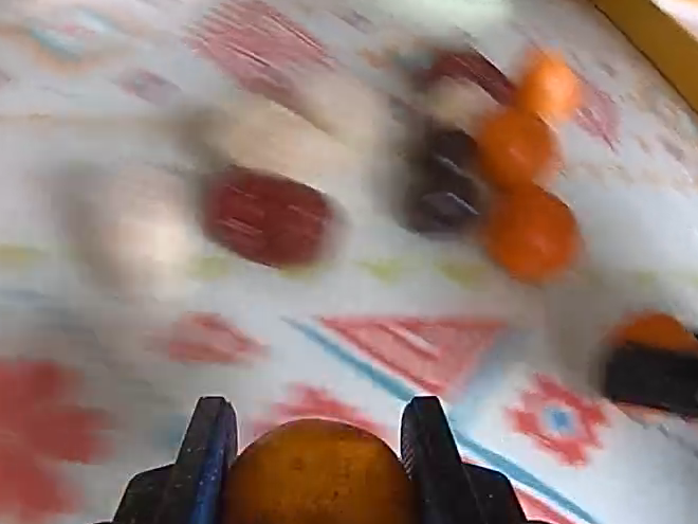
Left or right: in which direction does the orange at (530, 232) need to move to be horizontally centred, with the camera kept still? Left.
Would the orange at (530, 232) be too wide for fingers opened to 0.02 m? Yes.
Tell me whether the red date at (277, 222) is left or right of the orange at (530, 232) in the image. Left.
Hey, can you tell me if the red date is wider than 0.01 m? Yes.
